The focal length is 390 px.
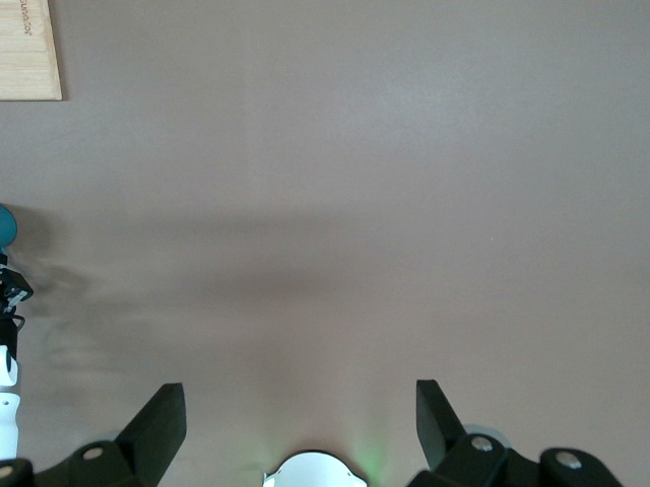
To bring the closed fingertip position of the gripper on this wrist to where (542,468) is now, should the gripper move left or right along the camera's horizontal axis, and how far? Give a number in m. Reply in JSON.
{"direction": "right", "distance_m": 0.064}

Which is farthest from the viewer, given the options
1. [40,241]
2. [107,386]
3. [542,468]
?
[107,386]

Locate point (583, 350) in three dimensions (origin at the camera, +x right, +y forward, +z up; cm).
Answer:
(41.1, 62.5, -16.9)

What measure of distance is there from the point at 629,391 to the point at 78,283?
0.93m

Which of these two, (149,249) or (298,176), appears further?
(149,249)

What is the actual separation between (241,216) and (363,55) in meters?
0.29

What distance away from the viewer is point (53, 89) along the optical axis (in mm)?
577

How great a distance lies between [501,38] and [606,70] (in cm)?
15.1

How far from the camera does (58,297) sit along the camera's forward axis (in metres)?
0.66

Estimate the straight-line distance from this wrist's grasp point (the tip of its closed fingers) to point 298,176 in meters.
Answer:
0.46

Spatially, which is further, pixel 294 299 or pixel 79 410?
pixel 79 410

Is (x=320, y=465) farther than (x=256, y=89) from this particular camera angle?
Yes

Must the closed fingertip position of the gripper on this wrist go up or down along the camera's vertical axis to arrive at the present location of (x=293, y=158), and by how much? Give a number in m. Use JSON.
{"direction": "up", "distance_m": 0.188}

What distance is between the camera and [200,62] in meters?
0.56

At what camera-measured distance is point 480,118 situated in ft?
1.82

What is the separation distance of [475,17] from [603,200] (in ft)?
1.05

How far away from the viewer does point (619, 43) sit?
523 mm

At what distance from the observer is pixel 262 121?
1.890 feet

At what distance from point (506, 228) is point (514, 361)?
223mm

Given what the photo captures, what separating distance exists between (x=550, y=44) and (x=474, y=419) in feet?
1.94

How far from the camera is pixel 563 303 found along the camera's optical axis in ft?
2.00

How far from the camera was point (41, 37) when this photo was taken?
0.56m

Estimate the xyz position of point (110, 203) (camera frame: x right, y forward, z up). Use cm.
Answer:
(-34.4, 61.9, 6.6)

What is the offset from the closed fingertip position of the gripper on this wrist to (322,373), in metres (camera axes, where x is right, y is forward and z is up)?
(0.002, 0.500, -0.158)

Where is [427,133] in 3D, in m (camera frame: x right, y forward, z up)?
(0.143, 0.565, 0.161)

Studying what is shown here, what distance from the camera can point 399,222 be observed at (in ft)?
1.96

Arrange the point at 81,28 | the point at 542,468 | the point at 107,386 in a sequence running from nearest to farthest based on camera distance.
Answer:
the point at 542,468, the point at 81,28, the point at 107,386
